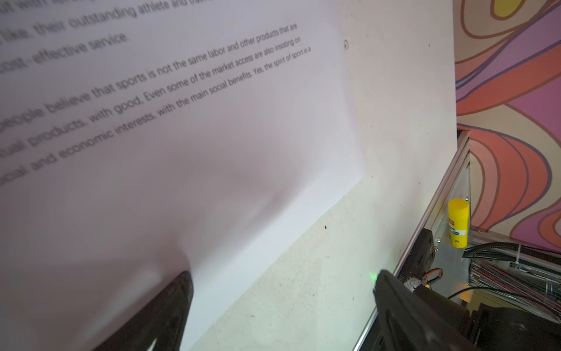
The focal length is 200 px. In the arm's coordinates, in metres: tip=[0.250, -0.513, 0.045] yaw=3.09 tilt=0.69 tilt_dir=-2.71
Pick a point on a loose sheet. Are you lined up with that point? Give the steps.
Loose sheet: at (182, 152)
Spot straight below the gripper: (250, 256)
Offset right in the image: about -0.033 m
Offset up in the image: about 0.059 m
Image right, in the arm's axes = (cos(yaw), sin(yaw)) = (cos(3.09), sin(3.09)) = (-0.999, 0.052)
Image up, in the arm's axes = (-sin(yaw), cos(yaw)) = (-0.052, -0.999)
Move = offset right * image right + offset up * image up = -0.033 * (-0.999, 0.052) + 0.059 * (-0.052, -0.999) = (0.030, -0.061) m
Goal = tip + move = (0.250, -0.513) + (0.030, -0.061) = (0.280, -0.574) m
Distance to move = sqrt(0.030^2 + (-0.061)^2) = 0.068 m
Lined up (within 0.02 m)? 0.068 >= 0.02, so no
